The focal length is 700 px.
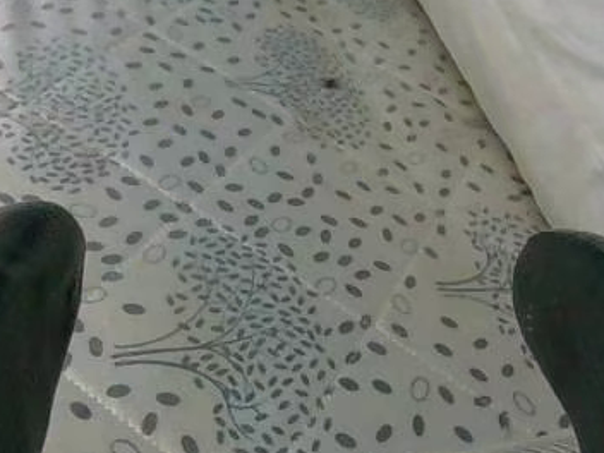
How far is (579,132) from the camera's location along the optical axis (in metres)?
0.33

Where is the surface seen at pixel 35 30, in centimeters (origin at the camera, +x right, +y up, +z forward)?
(-14.6, 10.7, 36.9)

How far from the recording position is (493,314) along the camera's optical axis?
0.34 metres

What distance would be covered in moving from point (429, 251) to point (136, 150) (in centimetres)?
15.2

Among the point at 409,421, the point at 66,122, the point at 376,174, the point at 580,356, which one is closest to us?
the point at 580,356

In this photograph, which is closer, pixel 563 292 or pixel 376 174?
pixel 563 292

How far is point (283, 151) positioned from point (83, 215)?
111mm

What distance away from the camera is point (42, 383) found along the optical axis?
8.5cm

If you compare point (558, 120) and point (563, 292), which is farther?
point (558, 120)

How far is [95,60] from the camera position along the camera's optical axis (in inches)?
14.43

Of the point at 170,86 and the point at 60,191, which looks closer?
the point at 60,191

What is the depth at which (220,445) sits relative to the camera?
0.850 feet

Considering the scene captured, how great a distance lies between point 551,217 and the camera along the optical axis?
0.37 metres

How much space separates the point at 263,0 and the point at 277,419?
0.934 feet

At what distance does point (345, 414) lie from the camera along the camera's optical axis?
28.1cm

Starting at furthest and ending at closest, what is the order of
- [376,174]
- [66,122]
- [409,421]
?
[376,174]
[66,122]
[409,421]

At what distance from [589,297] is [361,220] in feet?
0.85

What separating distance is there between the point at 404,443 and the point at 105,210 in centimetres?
16.0

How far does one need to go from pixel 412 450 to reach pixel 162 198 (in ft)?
0.50

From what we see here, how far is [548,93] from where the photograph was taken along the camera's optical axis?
1.129ft

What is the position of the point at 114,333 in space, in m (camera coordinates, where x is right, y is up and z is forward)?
(-0.074, -0.042, 0.272)

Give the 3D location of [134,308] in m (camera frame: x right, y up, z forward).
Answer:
(-0.068, -0.033, 0.282)

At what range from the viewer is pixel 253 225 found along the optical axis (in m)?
0.33
